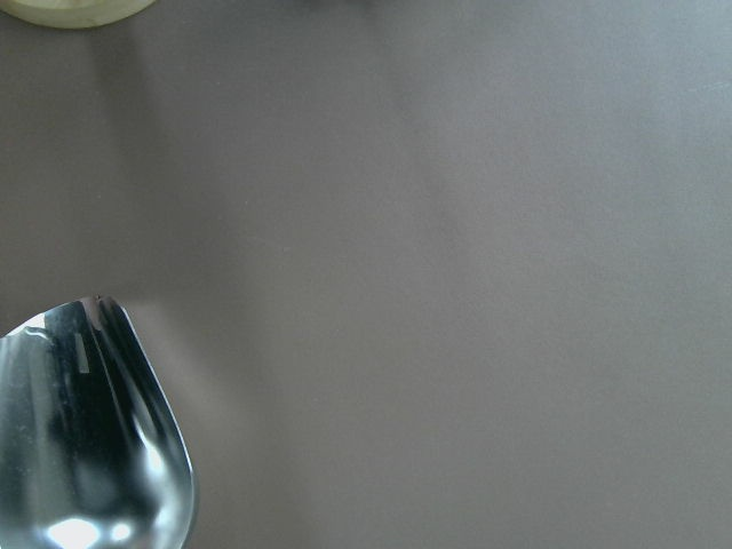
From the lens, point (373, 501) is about 29 cm away.
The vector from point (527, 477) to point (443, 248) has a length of 13 cm.
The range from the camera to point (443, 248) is 29 cm.
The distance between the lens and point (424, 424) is 29 cm.
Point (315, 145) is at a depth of 29 cm.
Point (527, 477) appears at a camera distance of 29 cm.
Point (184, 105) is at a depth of 29 cm.
